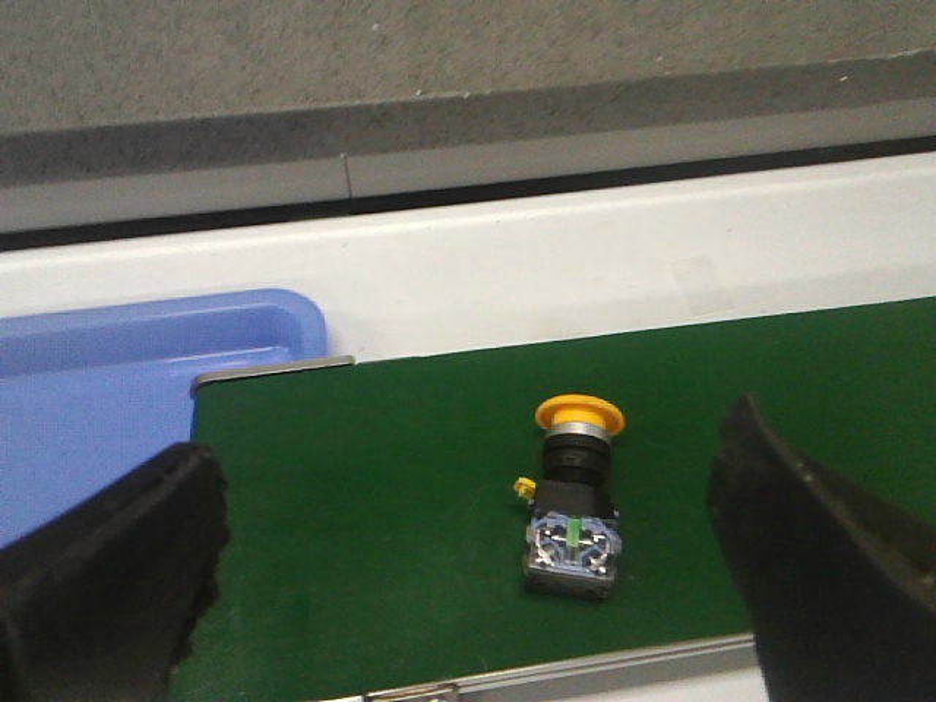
the green conveyor belt near (372,559) forward distance from tips along the gripper's axis	144 millimeters
the shallow blue plastic tray near (95,380) distance along gripper axis	290 millimeters
the green conveyor belt near (372,559) horizontal side vs hand	left
TCP lateral offset to the shallow blue plastic tray near (95,380)	left 213 millimeters
the green conveyor belt near (372,559) above/below tool axis (wrist cam)	down 121 millimeters
